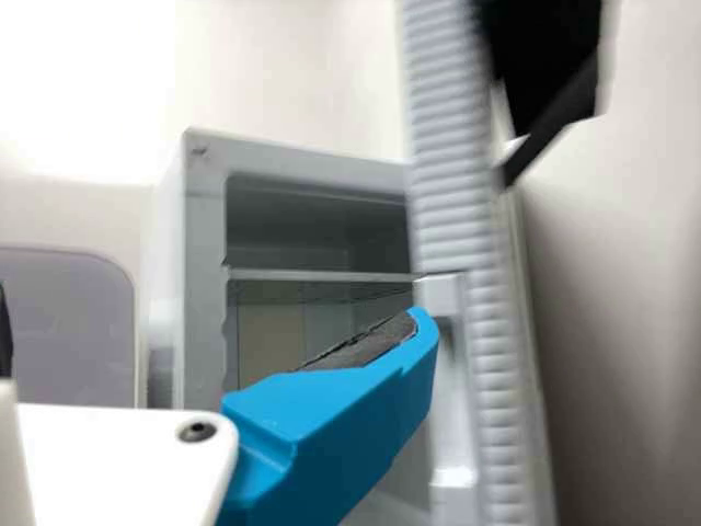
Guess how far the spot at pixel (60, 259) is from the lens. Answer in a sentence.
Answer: The distance between the camera and the spot at pixel (60, 259) comes out to 32.8 cm.
